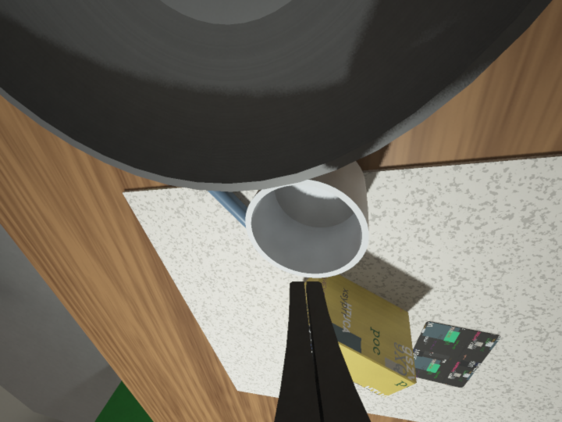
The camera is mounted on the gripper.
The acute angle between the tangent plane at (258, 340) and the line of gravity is 90°.
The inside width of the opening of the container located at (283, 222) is 2.3 in.
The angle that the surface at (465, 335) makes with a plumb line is 90°.
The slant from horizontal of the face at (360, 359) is 1°.
